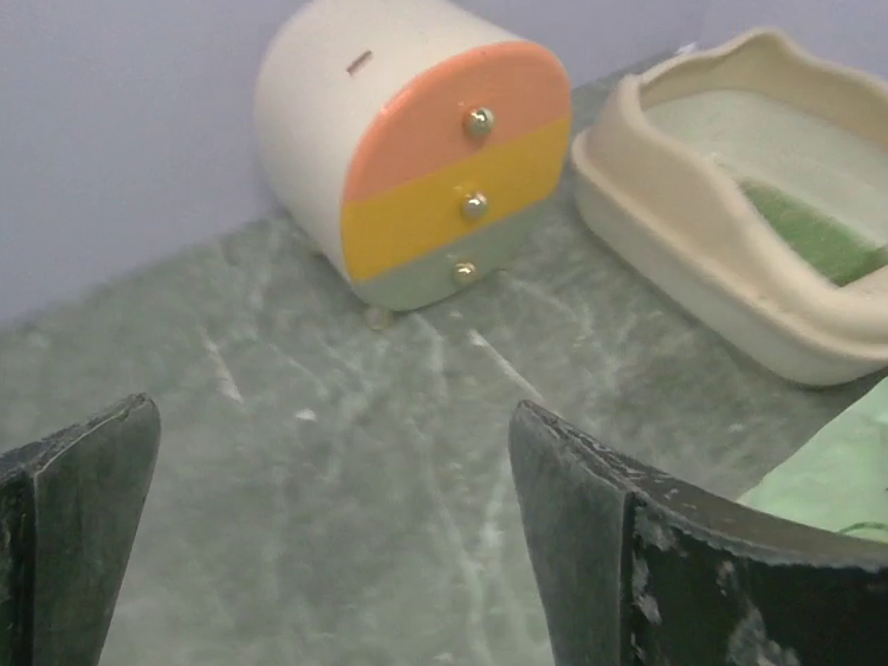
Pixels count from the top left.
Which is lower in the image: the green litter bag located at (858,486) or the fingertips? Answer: The green litter bag located at (858,486) is lower in the image.
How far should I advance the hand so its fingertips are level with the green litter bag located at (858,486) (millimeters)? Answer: The remaining forward travel before the fingers are even with the green litter bag located at (858,486) is 23 millimeters.
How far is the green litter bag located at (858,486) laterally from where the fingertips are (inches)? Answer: Measured sideways from the fingers, the position of the green litter bag located at (858,486) is 8.0 inches to the right.
